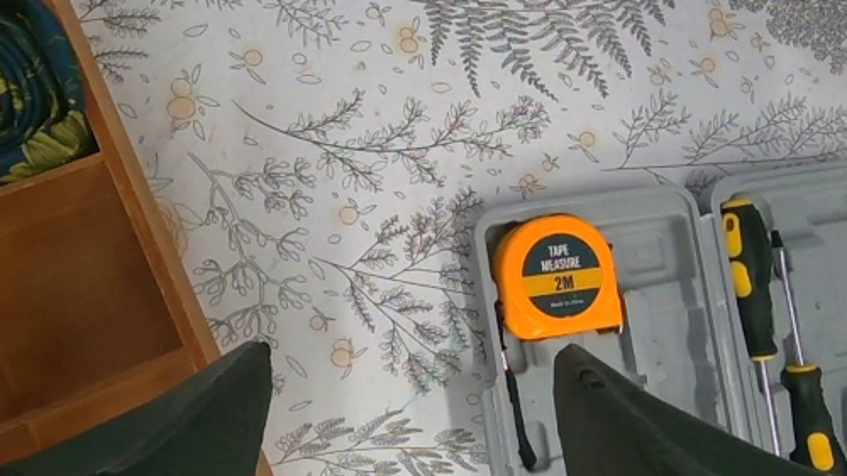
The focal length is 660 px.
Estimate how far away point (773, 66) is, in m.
0.38
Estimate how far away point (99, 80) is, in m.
0.29
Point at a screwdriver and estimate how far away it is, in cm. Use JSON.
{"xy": [819, 449], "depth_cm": 33.7}
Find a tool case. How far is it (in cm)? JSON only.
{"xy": [837, 215], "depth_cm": 37.0}
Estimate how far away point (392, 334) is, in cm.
32.4
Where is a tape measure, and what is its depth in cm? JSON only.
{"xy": [554, 260], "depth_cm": 31.4}
